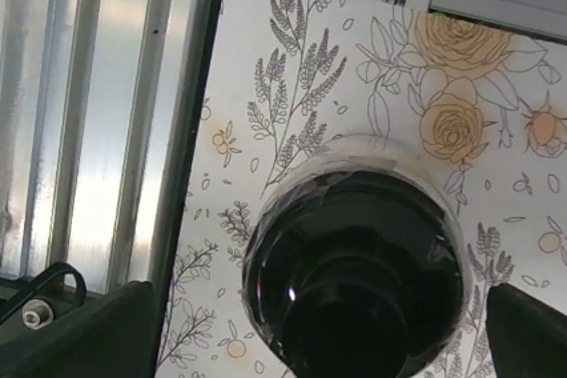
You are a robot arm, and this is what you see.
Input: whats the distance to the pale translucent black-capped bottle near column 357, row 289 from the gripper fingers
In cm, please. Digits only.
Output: 3.8
